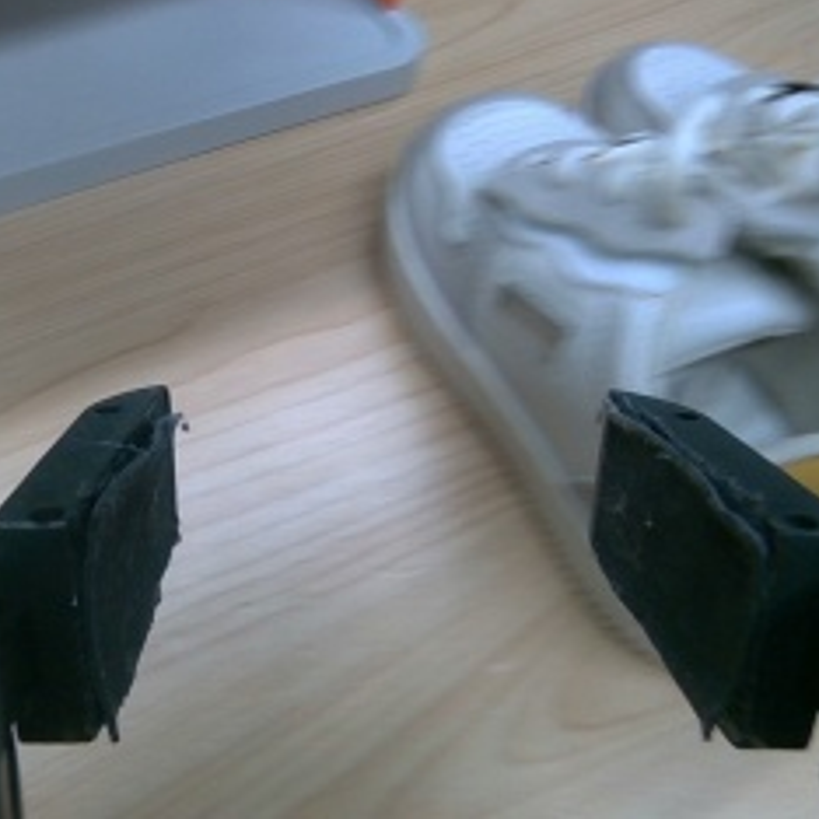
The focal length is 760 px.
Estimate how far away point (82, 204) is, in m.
0.228
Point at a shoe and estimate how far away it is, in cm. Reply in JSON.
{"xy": [579, 285], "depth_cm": 15.4}
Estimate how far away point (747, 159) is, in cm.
15.5
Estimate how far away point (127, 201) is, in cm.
23.0
